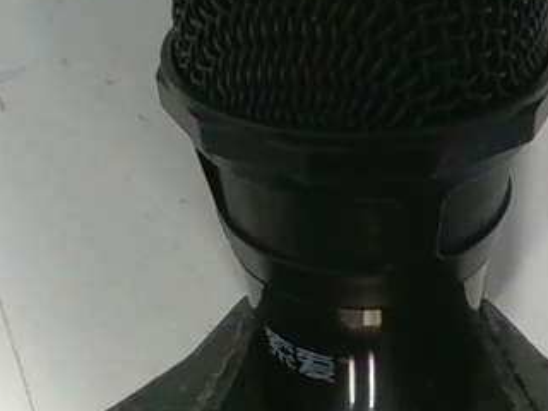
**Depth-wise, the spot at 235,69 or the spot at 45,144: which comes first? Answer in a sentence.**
The spot at 235,69 is nearer.

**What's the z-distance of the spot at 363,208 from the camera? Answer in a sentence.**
I'd say 3.1in.

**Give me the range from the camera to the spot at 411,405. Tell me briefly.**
Approximately 4.0in.

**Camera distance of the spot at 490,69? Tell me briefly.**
2.9in from the camera.

